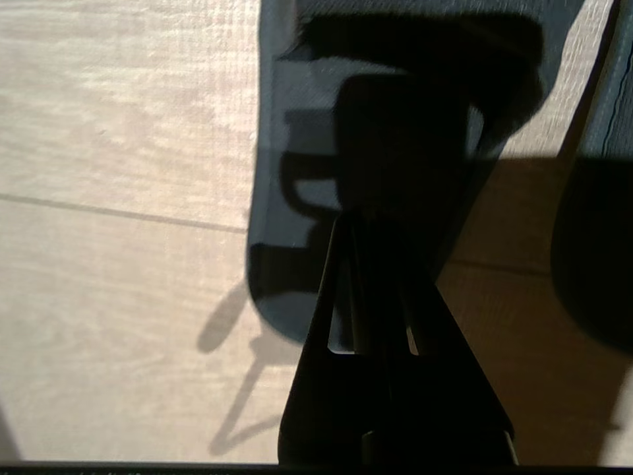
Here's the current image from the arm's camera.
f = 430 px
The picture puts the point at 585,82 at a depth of 0.155 m.
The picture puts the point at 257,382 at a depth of 0.210 m.
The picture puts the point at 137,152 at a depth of 0.170 m.
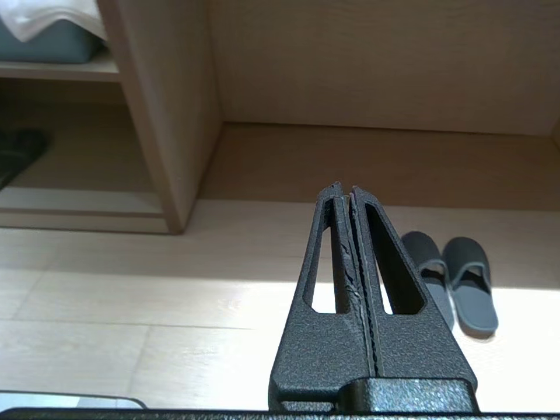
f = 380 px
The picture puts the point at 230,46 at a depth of 1.174 m.
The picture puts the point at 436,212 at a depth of 1.011 m.
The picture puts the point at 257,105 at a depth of 1.295 m.
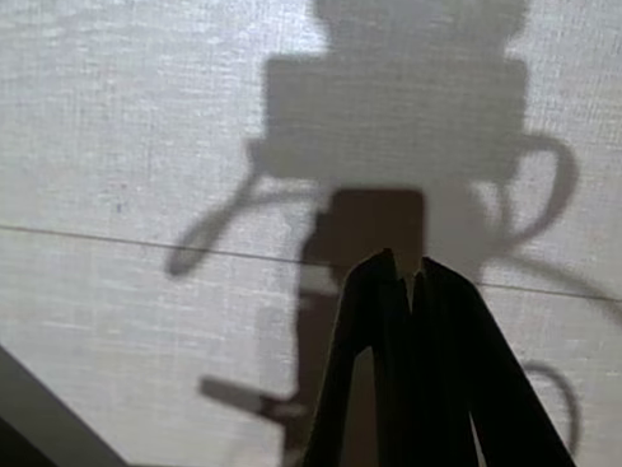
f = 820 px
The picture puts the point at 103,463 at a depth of 0.486 m.
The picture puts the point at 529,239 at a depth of 0.431 m.
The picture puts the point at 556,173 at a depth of 0.420 m.
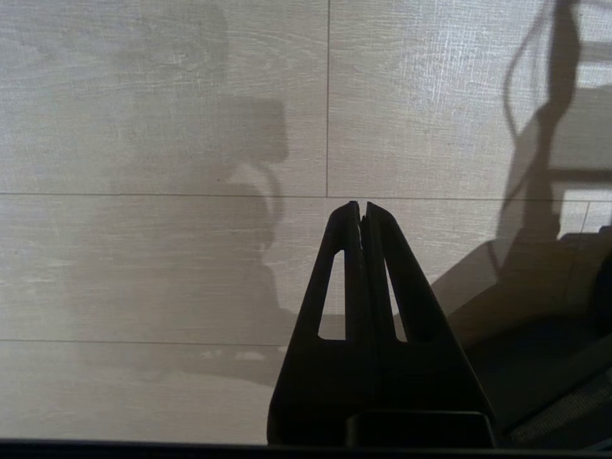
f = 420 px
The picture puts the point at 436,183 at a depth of 0.433 m.
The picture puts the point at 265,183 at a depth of 0.443 m.
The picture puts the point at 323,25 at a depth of 0.383 m.
